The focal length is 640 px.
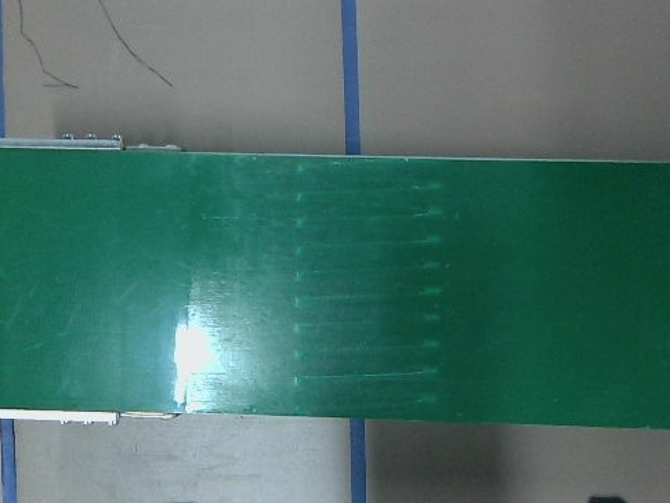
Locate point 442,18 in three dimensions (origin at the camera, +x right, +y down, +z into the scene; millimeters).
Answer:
(72, -155, 434)

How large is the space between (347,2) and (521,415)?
0.29 m

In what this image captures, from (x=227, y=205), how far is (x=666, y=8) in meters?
0.32

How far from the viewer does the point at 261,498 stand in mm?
430

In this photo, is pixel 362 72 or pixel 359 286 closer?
pixel 359 286

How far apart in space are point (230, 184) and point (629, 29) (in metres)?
0.28

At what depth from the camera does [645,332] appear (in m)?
0.36

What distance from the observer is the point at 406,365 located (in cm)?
36.4

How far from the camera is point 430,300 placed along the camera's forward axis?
0.36 meters

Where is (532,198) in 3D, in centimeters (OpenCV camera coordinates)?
(11.3, -3.0, 36.5)

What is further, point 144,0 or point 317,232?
point 144,0

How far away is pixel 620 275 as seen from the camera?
1.192 ft

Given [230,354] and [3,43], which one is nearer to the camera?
[230,354]

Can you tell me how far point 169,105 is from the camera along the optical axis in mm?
439

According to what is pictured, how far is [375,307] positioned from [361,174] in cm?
7.6

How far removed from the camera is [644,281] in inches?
14.29

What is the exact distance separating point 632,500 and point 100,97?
0.45 meters

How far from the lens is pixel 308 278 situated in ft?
1.21

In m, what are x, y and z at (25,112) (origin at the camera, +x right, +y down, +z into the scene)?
(-0.211, -0.095, 0.443)

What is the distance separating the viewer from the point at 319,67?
1.432 ft

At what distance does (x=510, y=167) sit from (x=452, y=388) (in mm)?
130
